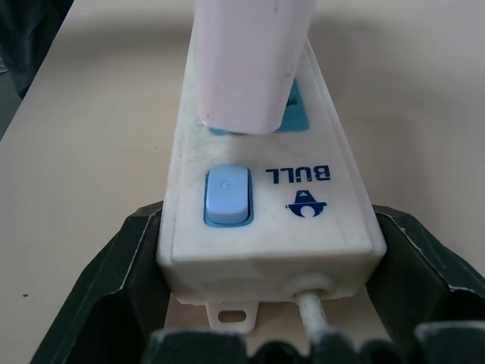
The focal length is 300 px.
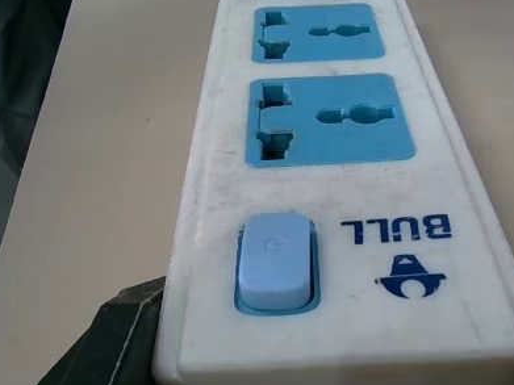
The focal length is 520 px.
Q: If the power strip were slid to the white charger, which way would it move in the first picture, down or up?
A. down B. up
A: B
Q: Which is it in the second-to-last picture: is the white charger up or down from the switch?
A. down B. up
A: B
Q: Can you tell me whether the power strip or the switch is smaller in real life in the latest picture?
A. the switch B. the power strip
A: A
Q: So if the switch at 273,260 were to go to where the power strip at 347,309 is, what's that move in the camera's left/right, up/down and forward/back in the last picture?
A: right 1.1cm, down 0.7cm and back 0.3cm
